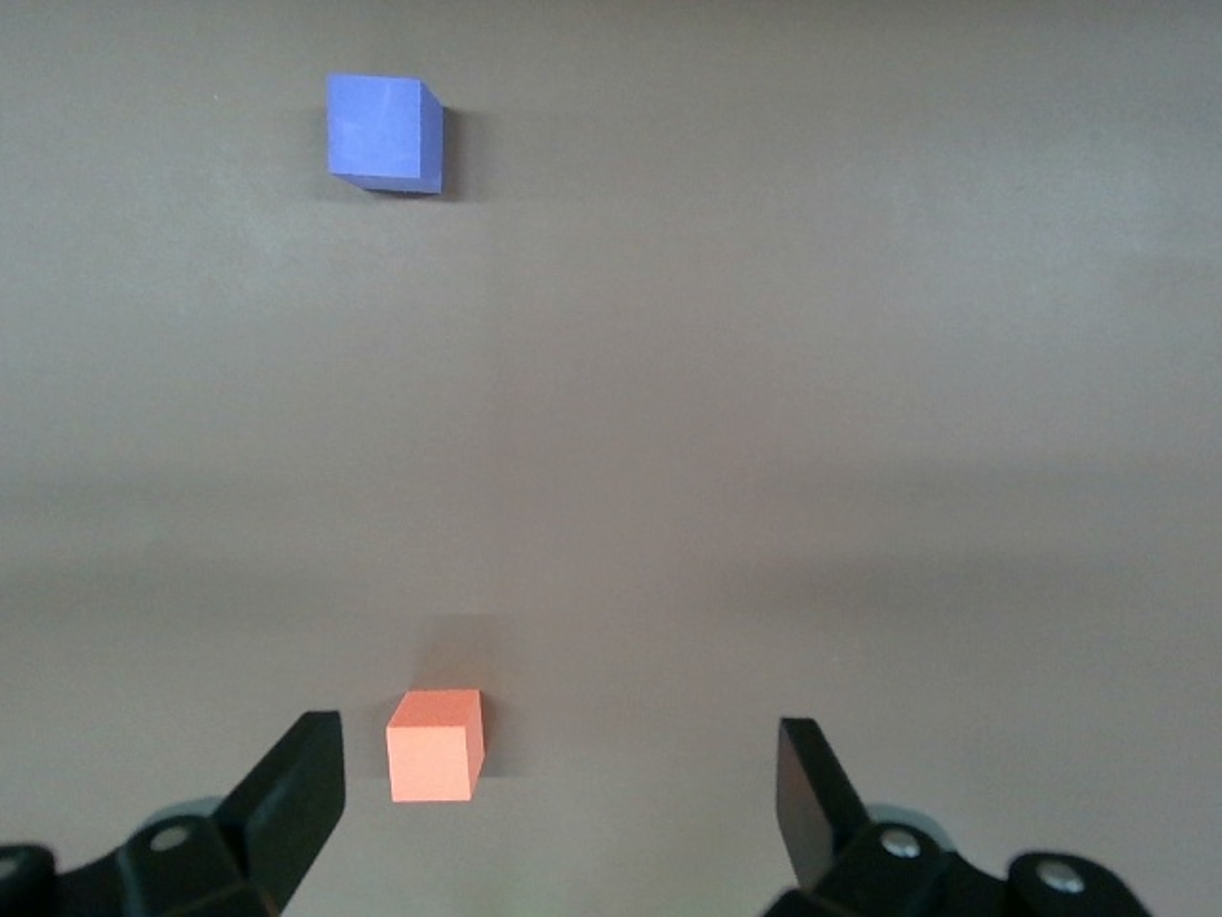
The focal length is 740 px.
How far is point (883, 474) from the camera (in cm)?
57.1
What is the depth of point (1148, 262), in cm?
54.2
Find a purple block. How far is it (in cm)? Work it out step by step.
Location: (384, 132)
Edges: (327, 133), (443, 133)
Size in pixels = 443 - 327 = 116 px
Actual size ≈ 7.7 cm
Depth = focal length × actual size / size in pixels = 740 × 7.7 / 116 = 49.1 cm
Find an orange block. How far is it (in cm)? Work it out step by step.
Location: (434, 746)
Edges: (434, 691), (438, 801)
Size in pixels = √((438 - 434)² + (801 - 691)²) = 110 px
Actual size ≈ 8.3 cm
Depth = focal length × actual size / size in pixels = 740 × 8.3 / 110 = 55.8 cm
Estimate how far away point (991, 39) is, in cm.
51.3
